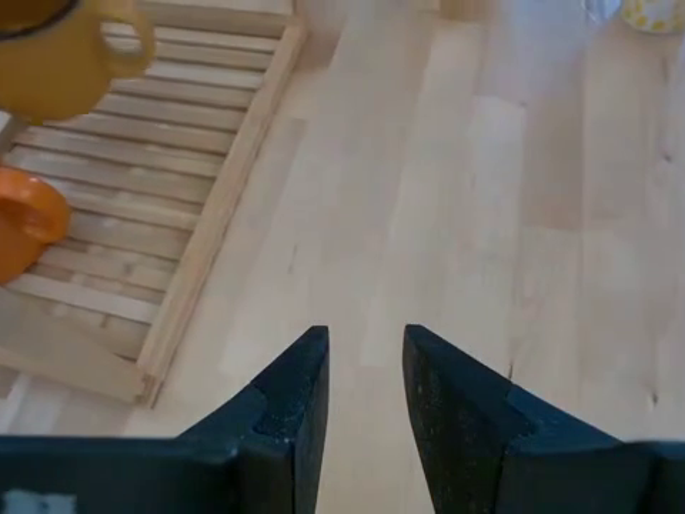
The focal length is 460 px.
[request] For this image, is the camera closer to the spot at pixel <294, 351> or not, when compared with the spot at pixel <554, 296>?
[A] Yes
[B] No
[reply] [A]
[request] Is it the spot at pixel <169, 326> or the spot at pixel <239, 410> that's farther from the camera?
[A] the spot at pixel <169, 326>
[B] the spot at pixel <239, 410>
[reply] [A]
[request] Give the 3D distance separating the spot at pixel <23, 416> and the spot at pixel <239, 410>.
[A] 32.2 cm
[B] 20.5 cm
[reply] [A]
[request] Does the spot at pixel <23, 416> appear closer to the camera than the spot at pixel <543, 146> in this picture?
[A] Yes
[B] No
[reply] [A]
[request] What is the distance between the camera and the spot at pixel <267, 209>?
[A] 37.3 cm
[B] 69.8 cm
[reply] [A]
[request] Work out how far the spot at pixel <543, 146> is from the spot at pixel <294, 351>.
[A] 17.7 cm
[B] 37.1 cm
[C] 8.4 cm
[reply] [B]
